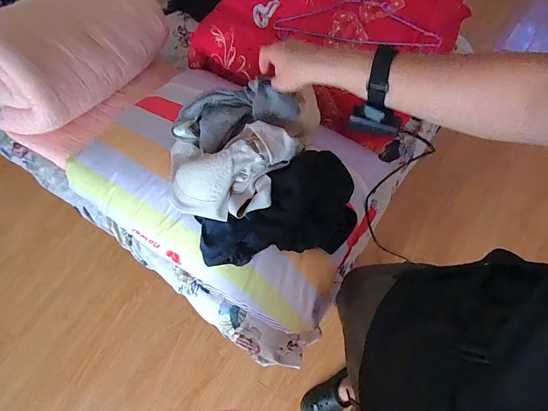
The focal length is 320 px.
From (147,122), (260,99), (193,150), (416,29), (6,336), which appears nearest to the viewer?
(260,99)

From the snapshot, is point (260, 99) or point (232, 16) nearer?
point (260, 99)

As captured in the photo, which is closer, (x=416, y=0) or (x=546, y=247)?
(x=416, y=0)

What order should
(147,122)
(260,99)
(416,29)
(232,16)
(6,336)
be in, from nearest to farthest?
(260,99)
(416,29)
(232,16)
(147,122)
(6,336)

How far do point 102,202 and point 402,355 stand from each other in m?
0.65

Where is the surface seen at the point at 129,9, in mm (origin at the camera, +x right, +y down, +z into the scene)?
(-362, -492, 812)

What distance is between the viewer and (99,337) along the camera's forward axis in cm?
131.7

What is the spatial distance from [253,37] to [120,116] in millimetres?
414

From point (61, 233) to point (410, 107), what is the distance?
5.083 ft

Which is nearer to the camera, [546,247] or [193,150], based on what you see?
[193,150]

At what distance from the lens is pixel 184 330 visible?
1.32 metres

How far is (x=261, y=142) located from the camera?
581 millimetres

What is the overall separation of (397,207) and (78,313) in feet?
4.89

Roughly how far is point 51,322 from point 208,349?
66.3 centimetres

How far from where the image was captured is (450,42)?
3.101ft

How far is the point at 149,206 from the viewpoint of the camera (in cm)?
68.3

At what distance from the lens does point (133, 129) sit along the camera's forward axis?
0.91m

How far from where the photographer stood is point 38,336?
132.6cm

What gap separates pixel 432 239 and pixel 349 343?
1.11m

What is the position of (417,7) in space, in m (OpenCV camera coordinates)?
(0.398, -0.549, 0.896)

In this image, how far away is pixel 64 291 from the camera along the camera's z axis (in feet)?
4.46

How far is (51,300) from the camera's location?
1349mm

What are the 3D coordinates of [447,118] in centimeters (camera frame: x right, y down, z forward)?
(21.3, -10.6, 39.6)
